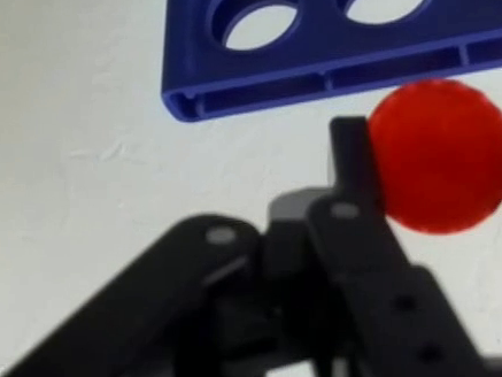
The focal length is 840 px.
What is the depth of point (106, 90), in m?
0.35
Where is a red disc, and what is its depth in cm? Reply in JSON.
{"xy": [435, 125], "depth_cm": 16.3}
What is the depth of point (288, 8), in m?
0.23
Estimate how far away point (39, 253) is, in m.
0.30
